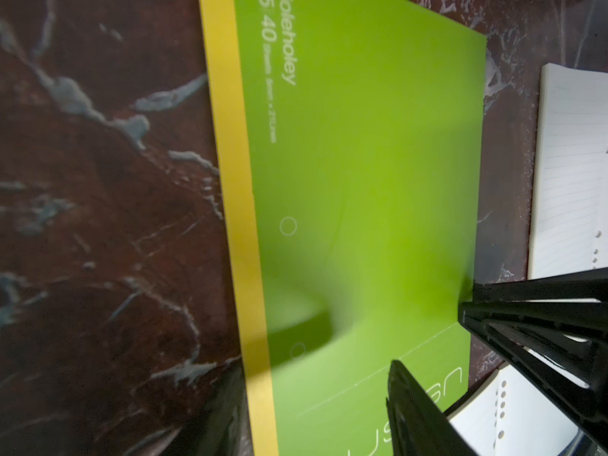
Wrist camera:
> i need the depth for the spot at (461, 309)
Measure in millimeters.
162
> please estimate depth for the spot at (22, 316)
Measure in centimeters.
6.9
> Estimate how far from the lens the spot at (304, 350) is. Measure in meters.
0.110
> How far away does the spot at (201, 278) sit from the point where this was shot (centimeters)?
8.8
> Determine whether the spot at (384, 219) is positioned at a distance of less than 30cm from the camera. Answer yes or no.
Yes.
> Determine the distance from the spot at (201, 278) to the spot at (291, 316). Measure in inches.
1.5
